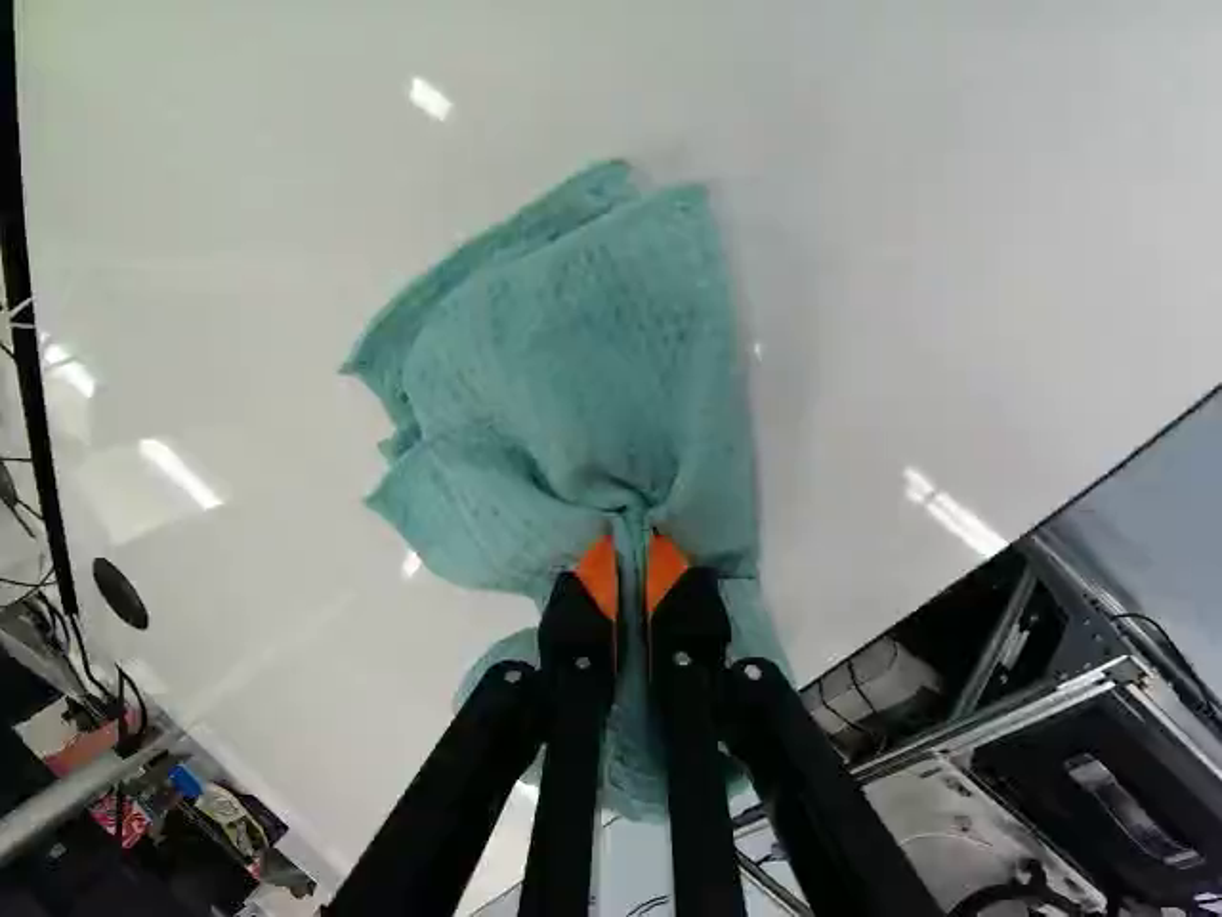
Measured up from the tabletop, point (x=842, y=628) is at 0cm.
